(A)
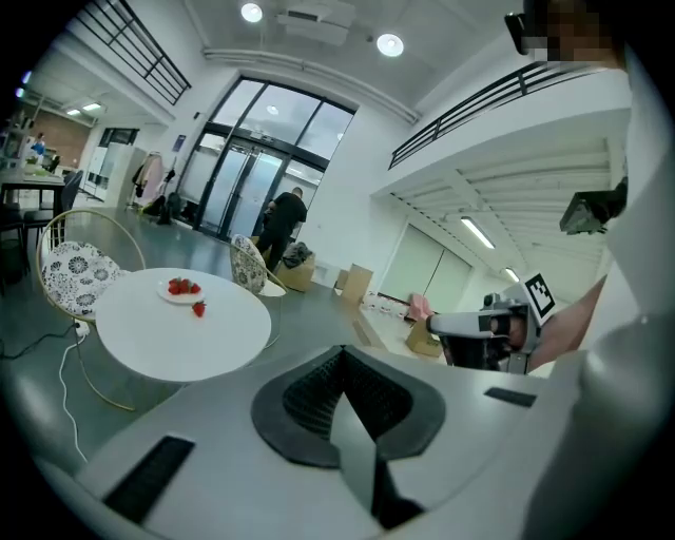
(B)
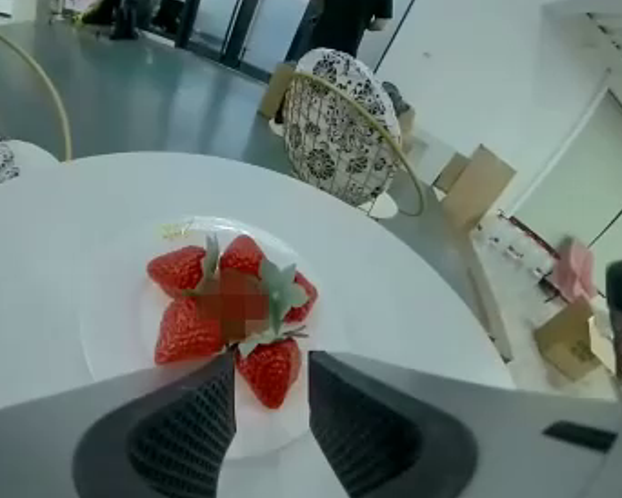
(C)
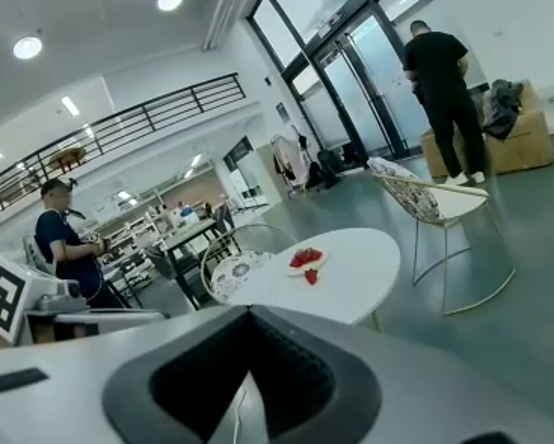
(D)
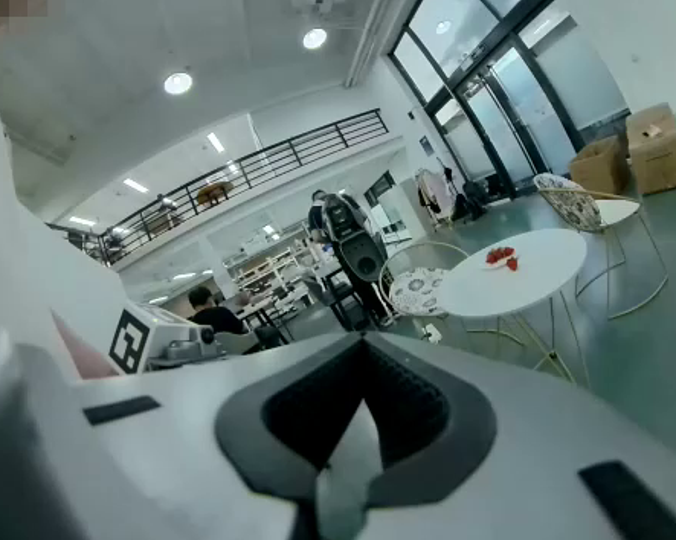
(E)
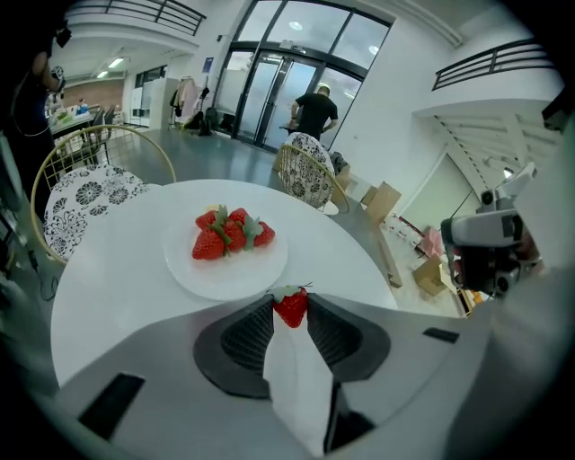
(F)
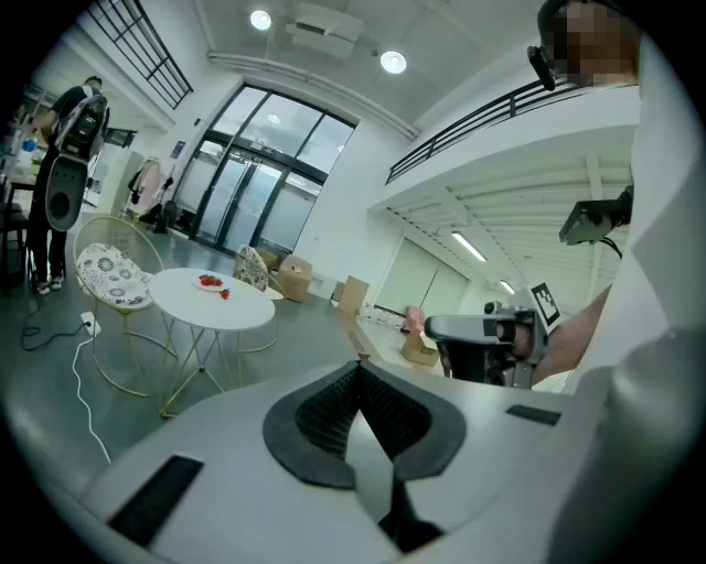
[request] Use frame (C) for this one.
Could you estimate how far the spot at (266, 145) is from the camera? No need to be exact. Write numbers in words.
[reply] Eighteen feet
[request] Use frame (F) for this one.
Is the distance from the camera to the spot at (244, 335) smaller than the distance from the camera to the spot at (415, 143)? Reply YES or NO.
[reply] YES
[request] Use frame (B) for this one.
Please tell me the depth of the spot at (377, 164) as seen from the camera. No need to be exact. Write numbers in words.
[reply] Two feet
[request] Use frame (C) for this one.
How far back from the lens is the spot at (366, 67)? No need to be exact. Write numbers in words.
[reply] Eleven feet
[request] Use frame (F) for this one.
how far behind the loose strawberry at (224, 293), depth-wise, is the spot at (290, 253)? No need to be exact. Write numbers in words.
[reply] Eleven feet
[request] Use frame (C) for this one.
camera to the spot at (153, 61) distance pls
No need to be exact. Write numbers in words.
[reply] Fourteen feet
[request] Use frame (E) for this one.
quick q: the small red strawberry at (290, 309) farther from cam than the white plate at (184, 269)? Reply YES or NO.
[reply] NO
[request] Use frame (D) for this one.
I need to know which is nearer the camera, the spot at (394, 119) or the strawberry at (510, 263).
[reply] The strawberry at (510, 263)
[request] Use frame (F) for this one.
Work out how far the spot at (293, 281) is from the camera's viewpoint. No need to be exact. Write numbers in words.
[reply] Nine feet
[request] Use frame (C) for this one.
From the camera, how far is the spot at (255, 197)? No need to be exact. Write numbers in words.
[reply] Twenty-one feet
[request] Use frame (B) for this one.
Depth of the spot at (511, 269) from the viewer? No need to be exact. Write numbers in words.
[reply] Eleven feet
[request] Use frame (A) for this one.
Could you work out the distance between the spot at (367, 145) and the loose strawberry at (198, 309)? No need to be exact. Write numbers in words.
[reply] Fifteen feet
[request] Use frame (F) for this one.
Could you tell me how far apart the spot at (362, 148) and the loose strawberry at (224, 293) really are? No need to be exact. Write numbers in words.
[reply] Fifteen feet
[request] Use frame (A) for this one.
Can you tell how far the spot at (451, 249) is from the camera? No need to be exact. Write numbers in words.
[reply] Fifteen feet
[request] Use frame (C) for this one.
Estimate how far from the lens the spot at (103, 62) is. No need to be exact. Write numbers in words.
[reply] Twelve feet
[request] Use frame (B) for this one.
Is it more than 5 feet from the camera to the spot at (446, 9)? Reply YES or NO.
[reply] YES
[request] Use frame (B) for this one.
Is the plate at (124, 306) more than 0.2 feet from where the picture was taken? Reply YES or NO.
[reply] YES
